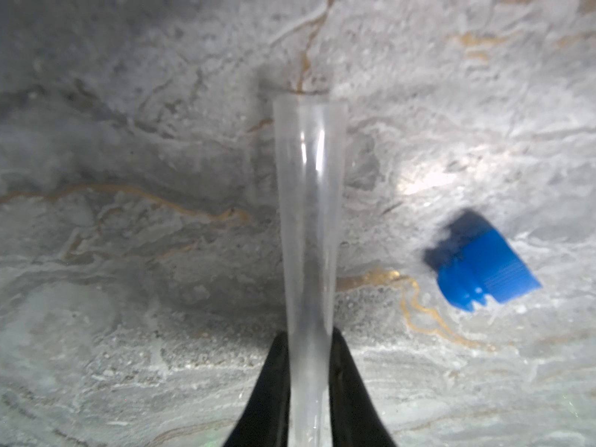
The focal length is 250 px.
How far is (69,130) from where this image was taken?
0.07m

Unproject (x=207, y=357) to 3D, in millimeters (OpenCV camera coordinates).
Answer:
(-37, 51, 108)

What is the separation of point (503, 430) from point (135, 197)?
183 mm

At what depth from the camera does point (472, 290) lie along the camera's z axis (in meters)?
0.07

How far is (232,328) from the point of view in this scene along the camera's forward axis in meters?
0.10

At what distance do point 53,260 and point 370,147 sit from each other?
0.11m

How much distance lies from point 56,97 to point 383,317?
0.11m

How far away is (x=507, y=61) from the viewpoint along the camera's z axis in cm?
4.9

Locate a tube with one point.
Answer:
(310, 212)

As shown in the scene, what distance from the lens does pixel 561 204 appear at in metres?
0.06

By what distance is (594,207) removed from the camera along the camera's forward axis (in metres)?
0.06

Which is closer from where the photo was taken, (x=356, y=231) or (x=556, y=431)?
(x=356, y=231)

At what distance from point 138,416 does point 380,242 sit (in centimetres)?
15.1

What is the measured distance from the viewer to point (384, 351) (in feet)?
0.32

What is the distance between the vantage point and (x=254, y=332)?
0.10 m

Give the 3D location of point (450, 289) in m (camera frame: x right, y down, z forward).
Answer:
(0.043, 0.017, 0.069)

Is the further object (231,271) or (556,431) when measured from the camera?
(556,431)

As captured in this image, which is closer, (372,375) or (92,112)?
(92,112)
